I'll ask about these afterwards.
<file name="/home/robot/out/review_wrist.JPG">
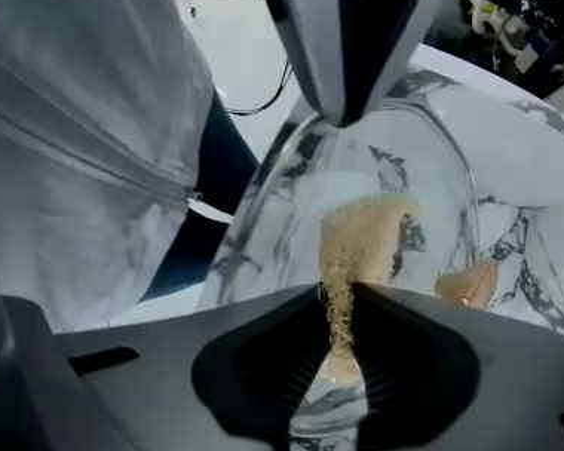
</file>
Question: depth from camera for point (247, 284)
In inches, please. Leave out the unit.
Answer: 5.2

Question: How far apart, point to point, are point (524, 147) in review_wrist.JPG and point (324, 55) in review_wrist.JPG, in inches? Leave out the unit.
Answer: 8.9

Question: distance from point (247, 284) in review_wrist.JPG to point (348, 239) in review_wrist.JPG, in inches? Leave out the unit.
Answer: 2.5

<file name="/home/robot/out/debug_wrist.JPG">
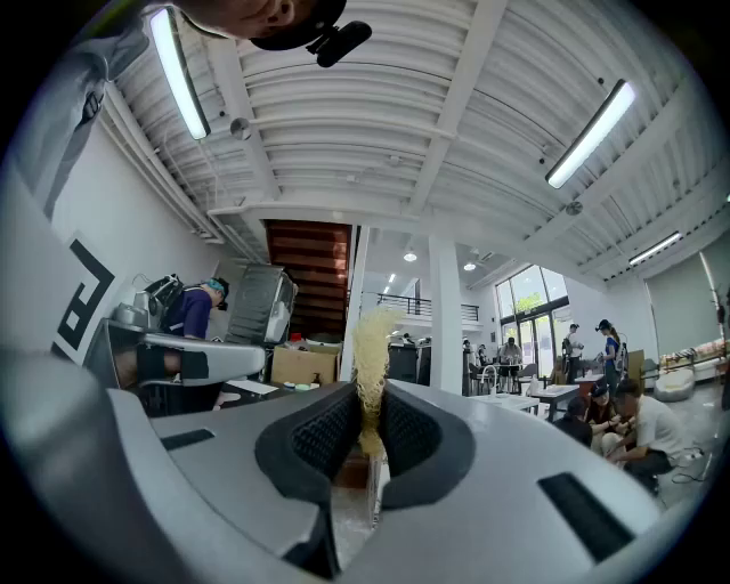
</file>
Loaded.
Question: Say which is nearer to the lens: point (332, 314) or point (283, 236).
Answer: point (283, 236)

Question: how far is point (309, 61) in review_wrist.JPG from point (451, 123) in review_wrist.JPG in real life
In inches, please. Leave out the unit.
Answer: 7.1

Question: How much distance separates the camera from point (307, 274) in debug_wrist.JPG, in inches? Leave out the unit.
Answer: 119.9

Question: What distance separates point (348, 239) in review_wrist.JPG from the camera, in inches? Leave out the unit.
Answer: 4.3

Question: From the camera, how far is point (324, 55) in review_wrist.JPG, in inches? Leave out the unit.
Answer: 2.8

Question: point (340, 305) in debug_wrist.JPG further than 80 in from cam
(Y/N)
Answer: Y

